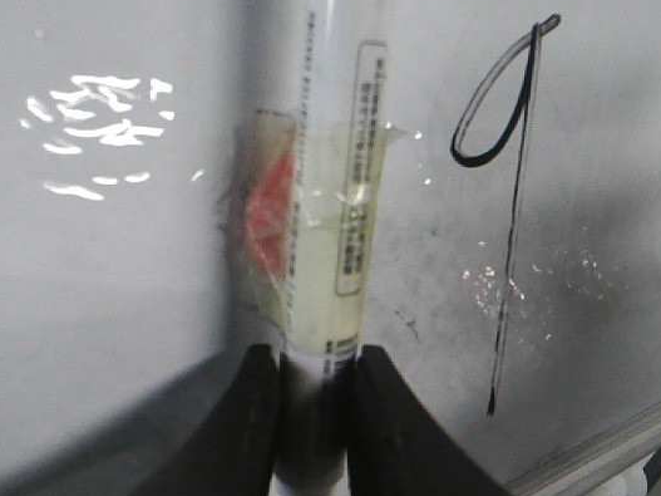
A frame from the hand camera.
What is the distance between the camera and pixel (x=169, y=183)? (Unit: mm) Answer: About 114 mm.
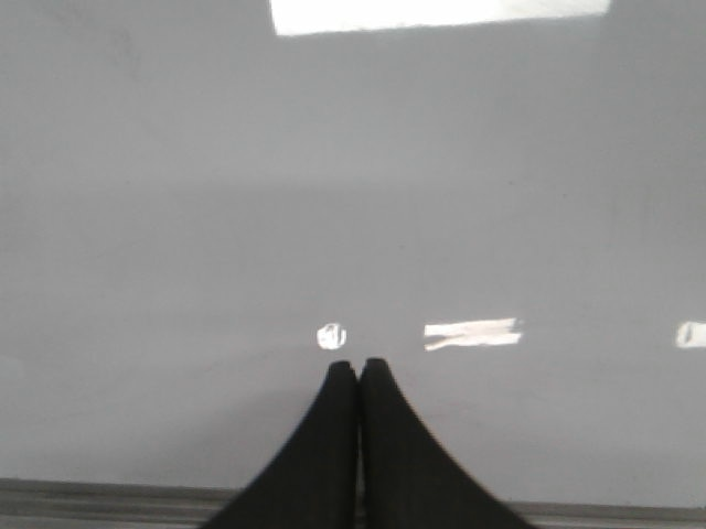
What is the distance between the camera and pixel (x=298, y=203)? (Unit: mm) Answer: About 147 mm.
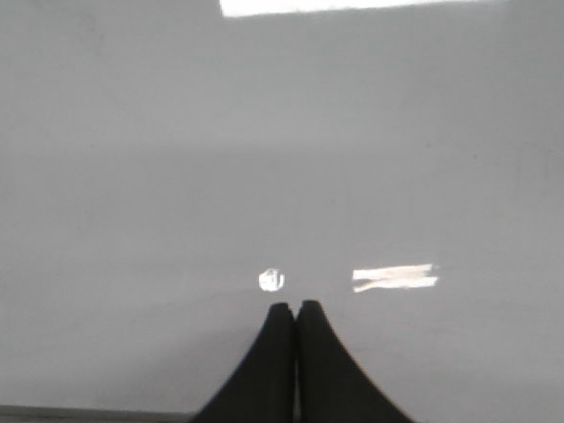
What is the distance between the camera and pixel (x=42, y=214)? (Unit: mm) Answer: About 152 mm.
